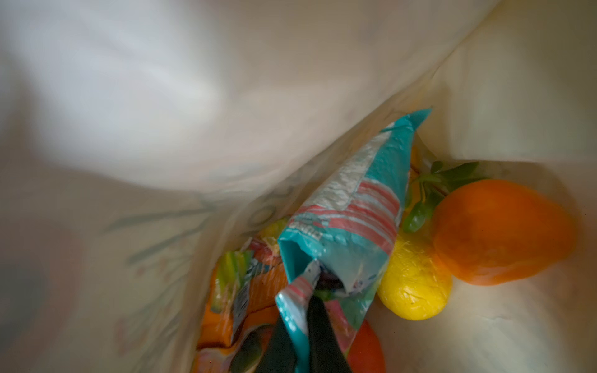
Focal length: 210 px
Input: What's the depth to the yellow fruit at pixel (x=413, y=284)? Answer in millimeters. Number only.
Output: 140
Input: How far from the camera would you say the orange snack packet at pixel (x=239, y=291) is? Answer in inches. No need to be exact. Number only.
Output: 5
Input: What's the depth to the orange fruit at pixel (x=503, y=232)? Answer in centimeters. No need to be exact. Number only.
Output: 11
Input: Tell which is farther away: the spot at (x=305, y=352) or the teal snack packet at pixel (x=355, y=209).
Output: teal snack packet at pixel (x=355, y=209)
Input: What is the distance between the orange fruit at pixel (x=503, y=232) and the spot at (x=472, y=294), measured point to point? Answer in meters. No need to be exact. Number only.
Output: 0.06
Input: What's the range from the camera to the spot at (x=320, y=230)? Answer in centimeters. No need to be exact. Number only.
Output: 8
